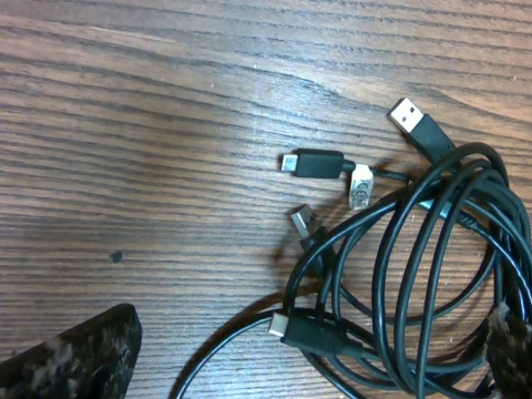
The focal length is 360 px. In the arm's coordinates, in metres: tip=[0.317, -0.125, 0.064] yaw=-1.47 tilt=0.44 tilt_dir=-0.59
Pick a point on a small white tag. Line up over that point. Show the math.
Small white tag: pixel (360, 178)
Where the gripper would land: (270, 254)
Error right in the image: about 0.040 m
Error up in the image: about 0.035 m
Image right, in the arm's axes = (cos(yaw), sin(yaw)) = (cos(-1.47), sin(-1.47)) = (0.101, -0.995)
Image up, in the arm's axes = (-sin(yaw), cos(yaw)) = (0.995, 0.101)
Move = error right * image right + error up * image up = 0.040 * (0.101, -0.995) + 0.035 * (0.995, 0.101) = (0.039, -0.036) m
New position = tip + move = (0.317, -0.125) + (0.039, -0.036) = (0.356, -0.161) m
Length of the move = sqrt(0.039^2 + (-0.036)^2) = 0.053 m
Already lined up (within 0.02 m)? 0.053 >= 0.02, so no
